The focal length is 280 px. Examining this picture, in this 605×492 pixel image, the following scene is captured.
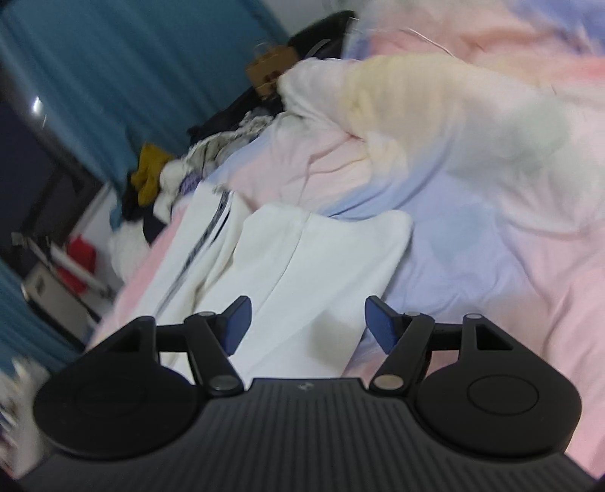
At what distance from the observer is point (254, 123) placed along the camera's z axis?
1.264 metres

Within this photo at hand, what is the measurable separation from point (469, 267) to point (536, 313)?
2.87 inches

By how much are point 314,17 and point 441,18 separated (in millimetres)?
1310

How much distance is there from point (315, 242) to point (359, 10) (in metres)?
1.386

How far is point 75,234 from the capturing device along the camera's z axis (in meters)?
1.249

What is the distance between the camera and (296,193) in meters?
0.409

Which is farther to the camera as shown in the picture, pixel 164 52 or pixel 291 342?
pixel 164 52

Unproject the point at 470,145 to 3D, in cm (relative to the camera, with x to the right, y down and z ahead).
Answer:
(17.0, -9.6, 25.0)

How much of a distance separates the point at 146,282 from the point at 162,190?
2.387 feet

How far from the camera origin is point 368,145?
396 mm

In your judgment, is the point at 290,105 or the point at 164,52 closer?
the point at 290,105

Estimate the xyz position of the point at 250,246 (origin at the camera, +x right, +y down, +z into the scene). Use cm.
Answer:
(-8.0, 1.3, 38.9)

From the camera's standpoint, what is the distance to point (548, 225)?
172 mm

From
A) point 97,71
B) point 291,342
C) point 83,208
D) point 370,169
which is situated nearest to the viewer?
point 291,342

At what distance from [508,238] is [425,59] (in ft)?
0.826

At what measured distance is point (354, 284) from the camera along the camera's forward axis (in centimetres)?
25.8

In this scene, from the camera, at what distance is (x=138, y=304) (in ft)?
1.545

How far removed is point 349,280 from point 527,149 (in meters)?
0.215

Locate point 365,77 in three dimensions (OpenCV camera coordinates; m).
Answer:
(0.091, -0.253, 0.389)

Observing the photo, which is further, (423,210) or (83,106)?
(83,106)

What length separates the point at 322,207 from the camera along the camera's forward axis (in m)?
0.367

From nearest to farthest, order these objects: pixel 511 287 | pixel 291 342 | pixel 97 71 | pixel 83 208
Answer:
pixel 511 287 < pixel 291 342 < pixel 97 71 < pixel 83 208

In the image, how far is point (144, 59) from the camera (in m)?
1.158
